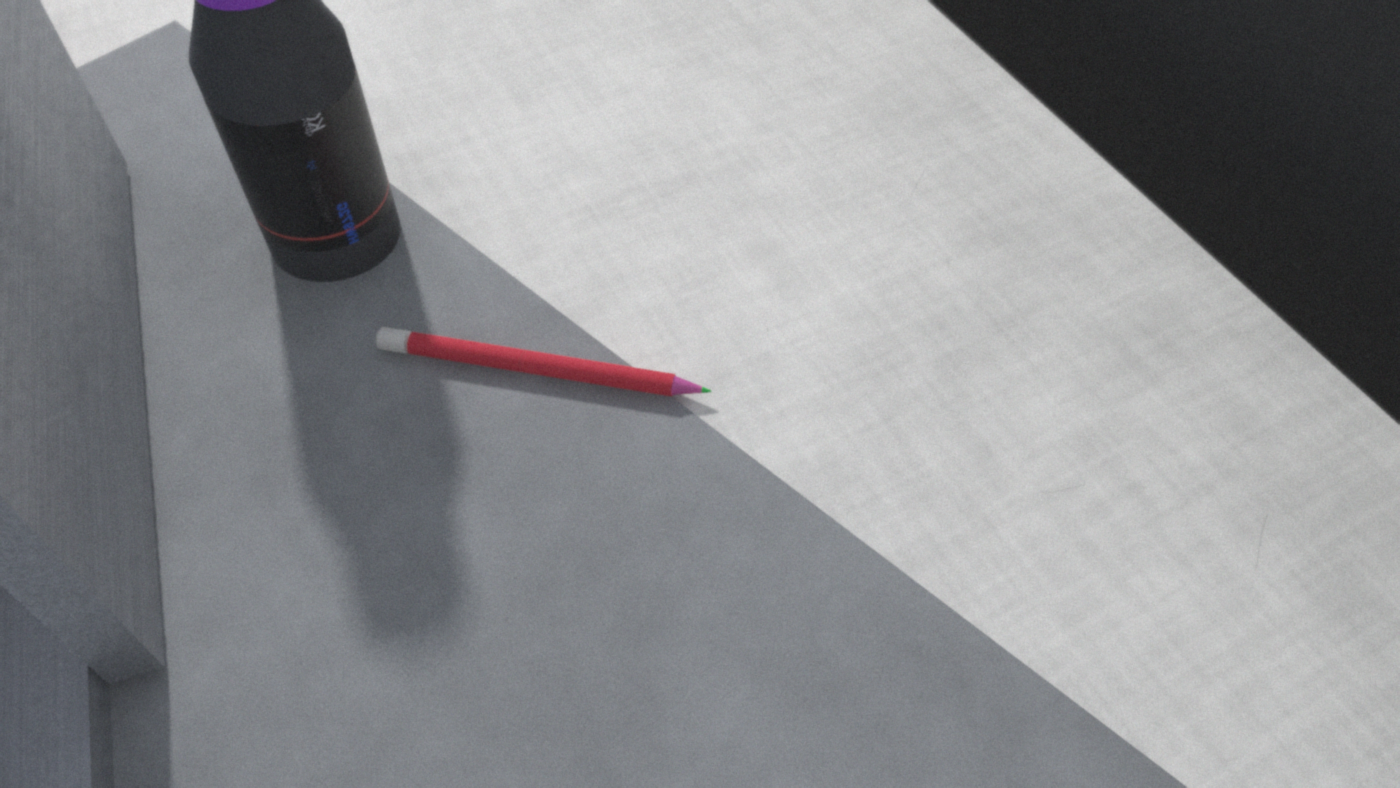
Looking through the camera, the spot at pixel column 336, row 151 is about 34 cm away.
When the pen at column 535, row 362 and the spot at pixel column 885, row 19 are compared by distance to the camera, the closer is the pen at column 535, row 362.
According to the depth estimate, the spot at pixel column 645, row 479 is 33 cm from the camera.
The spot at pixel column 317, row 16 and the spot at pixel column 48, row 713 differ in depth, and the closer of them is the spot at pixel column 48, row 713.
